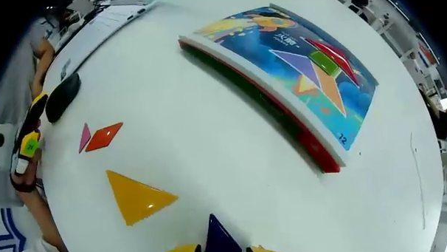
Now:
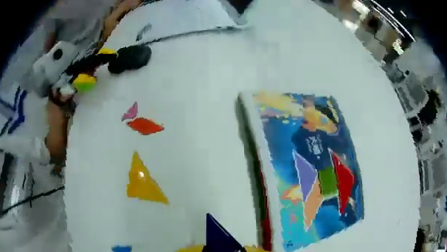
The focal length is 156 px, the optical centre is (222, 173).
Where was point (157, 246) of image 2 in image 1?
out of view
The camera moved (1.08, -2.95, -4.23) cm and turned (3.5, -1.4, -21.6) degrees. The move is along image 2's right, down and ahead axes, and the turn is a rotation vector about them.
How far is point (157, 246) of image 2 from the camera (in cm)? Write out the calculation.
In image 1: out of view, so can't triangulate
Depth by eye: about 16.2 cm
